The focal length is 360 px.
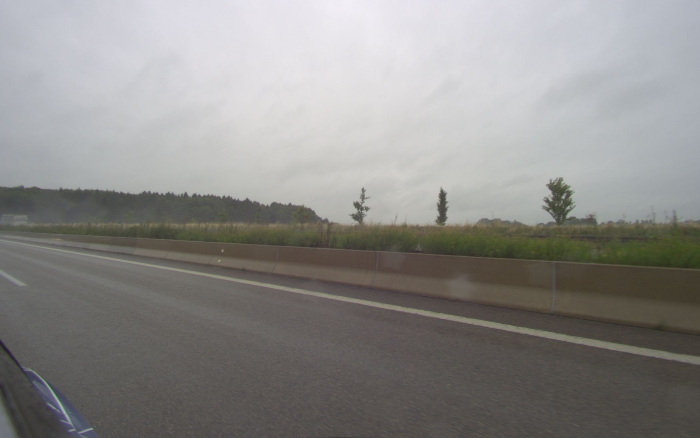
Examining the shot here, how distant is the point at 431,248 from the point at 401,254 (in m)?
1.03

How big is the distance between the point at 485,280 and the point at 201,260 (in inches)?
395

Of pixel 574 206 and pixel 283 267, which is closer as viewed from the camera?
pixel 283 267

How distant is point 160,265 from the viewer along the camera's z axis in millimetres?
13203

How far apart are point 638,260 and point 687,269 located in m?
0.61

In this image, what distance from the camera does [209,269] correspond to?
12224 millimetres

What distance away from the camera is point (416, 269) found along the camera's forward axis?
7430mm

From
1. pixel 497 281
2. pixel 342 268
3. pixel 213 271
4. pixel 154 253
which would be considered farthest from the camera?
pixel 154 253

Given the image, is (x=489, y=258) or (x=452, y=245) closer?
(x=489, y=258)

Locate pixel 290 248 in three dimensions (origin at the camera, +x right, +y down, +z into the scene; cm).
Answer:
(-152, 84, 1014)

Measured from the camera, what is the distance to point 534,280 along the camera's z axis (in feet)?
19.6

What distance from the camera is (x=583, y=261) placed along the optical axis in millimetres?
5791

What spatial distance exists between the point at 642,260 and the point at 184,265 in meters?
13.0

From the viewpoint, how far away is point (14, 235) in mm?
38074

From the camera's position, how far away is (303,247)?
33.7ft

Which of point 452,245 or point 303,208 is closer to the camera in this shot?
point 452,245

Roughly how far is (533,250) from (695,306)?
2.13 meters

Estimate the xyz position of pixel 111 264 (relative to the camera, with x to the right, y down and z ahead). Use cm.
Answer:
(-883, 172, 1376)

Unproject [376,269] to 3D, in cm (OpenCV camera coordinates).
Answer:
(71, 111, 809)

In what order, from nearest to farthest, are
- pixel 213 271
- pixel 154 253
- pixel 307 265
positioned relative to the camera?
pixel 307 265 < pixel 213 271 < pixel 154 253

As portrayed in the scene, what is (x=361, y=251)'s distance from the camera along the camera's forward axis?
8782 millimetres

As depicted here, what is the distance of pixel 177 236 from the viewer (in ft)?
53.1

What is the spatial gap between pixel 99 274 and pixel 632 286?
13108 mm
